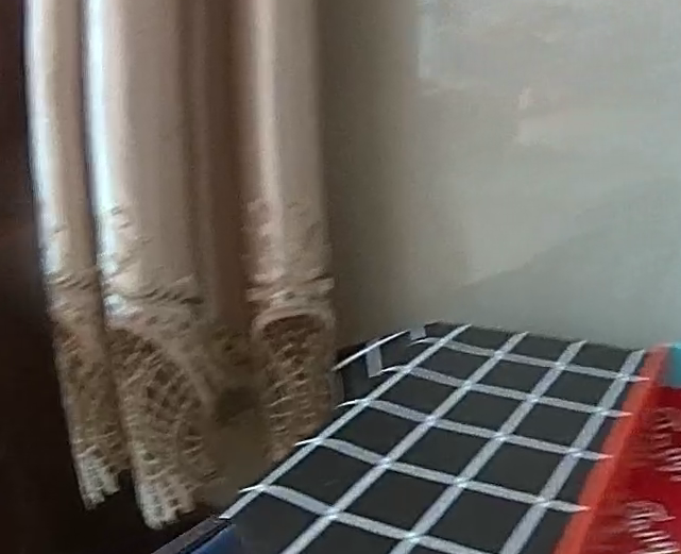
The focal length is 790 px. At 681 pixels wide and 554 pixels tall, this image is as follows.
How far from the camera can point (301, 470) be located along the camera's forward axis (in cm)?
36.6

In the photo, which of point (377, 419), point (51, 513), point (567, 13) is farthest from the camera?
point (51, 513)

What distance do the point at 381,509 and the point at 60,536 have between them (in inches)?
17.26

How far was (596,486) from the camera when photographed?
23.2cm

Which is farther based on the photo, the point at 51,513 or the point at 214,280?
the point at 51,513

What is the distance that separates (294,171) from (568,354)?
8.80 inches

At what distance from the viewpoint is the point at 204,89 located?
53.8cm

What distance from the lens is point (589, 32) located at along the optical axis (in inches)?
19.31

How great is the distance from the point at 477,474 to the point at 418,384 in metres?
0.101

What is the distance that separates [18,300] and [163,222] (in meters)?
0.175

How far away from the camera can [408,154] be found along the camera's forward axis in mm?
586

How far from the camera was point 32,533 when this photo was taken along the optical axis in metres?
0.645

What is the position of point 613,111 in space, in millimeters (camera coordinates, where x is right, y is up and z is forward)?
(177, 112, 496)

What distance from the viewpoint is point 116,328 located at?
20.92 inches

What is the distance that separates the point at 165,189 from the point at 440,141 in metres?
0.199

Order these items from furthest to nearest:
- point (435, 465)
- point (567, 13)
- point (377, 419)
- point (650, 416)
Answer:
point (567, 13) > point (377, 419) > point (435, 465) > point (650, 416)

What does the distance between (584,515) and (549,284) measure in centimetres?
34.7

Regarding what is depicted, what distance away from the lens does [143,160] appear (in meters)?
0.509

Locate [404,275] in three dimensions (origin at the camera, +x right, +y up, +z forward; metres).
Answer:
(0.049, 0.001, 0.613)

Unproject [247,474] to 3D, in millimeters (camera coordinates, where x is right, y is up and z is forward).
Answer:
(-77, -153, 613)

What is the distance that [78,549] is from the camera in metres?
0.656

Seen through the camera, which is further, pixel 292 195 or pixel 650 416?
pixel 292 195

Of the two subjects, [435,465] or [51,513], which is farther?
[51,513]
